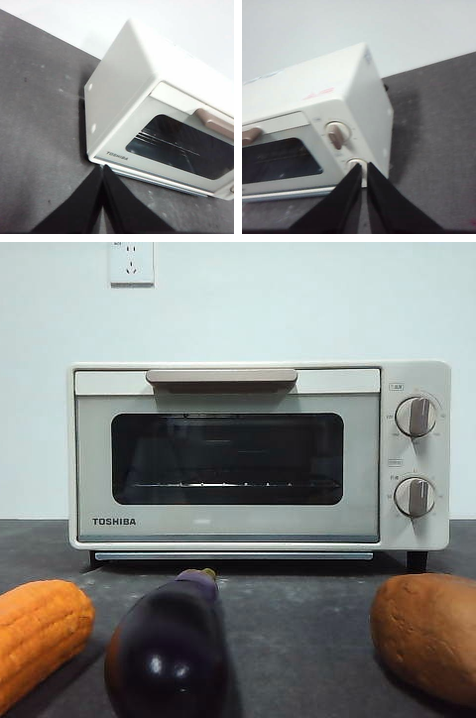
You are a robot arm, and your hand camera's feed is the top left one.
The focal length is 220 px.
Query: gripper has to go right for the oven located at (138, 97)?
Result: yes
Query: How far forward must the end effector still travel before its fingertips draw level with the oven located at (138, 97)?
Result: 16.9cm
